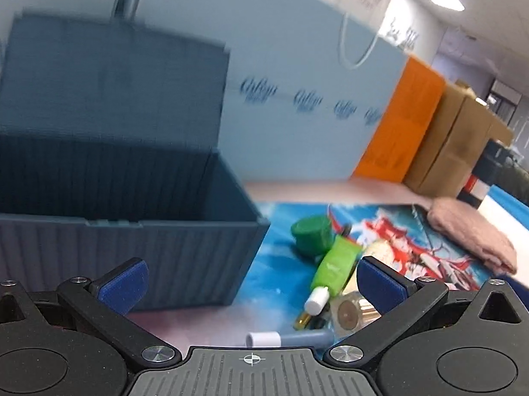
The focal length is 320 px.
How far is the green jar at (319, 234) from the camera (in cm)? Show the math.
Actual span ≈ 4.5 cm
Edges: (295, 243), (333, 230)
Span in pixels = √((333 - 295)² + (243 - 230)²) = 40 px
Distance = focal length · actual span / span in pixels = 320 · 4.5 / 40 = 36.0 cm
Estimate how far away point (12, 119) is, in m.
0.194
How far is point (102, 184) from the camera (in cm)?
25.8
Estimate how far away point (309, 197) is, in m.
0.493
